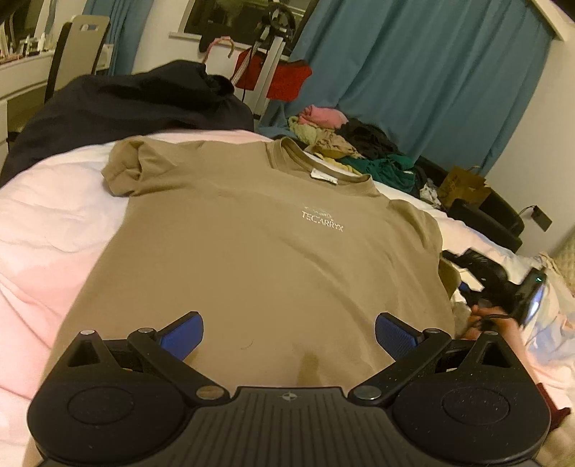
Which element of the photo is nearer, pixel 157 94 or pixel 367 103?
pixel 157 94

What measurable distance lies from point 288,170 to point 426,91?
1426mm

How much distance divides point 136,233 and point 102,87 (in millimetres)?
324

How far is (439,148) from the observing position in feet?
4.928

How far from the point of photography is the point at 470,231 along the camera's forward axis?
663 millimetres

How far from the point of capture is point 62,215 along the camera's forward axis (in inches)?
8.42

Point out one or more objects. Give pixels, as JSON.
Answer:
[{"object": "dark red sleeve", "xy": [552, 410]}]

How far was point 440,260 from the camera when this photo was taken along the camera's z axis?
1.335 ft

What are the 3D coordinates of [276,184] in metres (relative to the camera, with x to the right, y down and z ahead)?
(-0.020, -0.101, 0.396)

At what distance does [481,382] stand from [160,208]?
308mm

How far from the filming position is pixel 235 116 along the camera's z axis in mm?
525

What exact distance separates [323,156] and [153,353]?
1.182 meters

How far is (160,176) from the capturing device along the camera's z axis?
0.286 m

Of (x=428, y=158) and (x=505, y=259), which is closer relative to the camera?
(x=505, y=259)

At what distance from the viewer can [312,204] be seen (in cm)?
39.2

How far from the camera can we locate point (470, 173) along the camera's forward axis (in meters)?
1.317

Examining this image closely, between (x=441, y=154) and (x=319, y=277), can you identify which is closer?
(x=319, y=277)

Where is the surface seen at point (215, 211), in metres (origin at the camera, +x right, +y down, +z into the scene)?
(-0.088, -0.047, 0.303)
